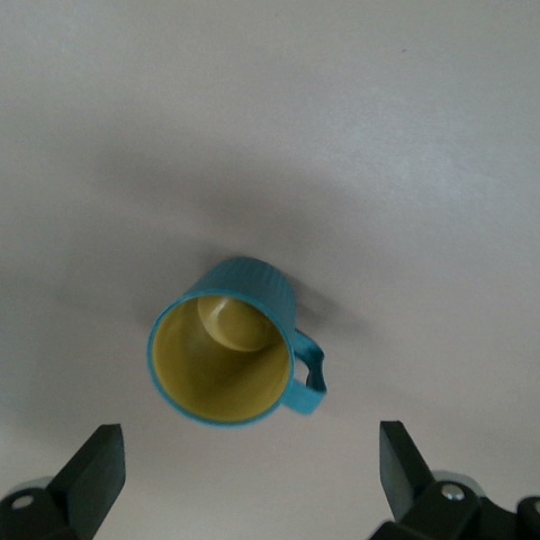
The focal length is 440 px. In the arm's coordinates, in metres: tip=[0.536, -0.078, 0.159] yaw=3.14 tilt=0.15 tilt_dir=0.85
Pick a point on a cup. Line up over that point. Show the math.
Cup: at (226, 343)
Going straight down, the gripper lands at: (284, 303)
Offset right in the image ≈ -0.045 m
Offset up in the image ≈ -0.032 m
Image right, in the arm's axes = (cos(yaw), sin(yaw)) = (cos(3.14), sin(3.14)) = (-1.000, 0.002)
Image up, in the arm's axes = (-sin(yaw), cos(yaw)) = (-0.002, -1.000)
Move = offset right * image right + offset up * image up = -0.045 * (-1.000, 0.002) + (-0.032) * (-0.002, -1.000) = (0.045, 0.032) m
Goal = tip + move = (0.536, -0.078) + (0.045, 0.032) = (0.581, -0.046) m
Distance to move = sqrt(0.045^2 + 0.032^2) = 0.055 m
Lined up before moving (within 0.02 m)? 0.055 >= 0.02, so no
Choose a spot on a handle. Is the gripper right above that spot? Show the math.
Handle: at (304, 398)
Going straight down, the gripper lands at: (284, 303)
Offset right in the image ≈ 0.016 m
Offset up in the image ≈ -0.041 m
Image right, in the arm's axes = (cos(yaw), sin(yaw)) = (cos(3.14), sin(3.14)) = (-1.000, 0.002)
Image up, in the arm's axes = (-sin(yaw), cos(yaw)) = (-0.002, -1.000)
Move = offset right * image right + offset up * image up = 0.016 * (-1.000, 0.002) + (-0.041) * (-0.002, -1.000) = (-0.016, 0.041) m
Goal = tip + move = (0.536, -0.078) + (-0.016, 0.041) = (0.520, -0.037) m
Distance to move = sqrt((-0.016)^2 + 0.041^2) = 0.044 m
Lined up (within 0.02 m)? 0.044 >= 0.02, so no
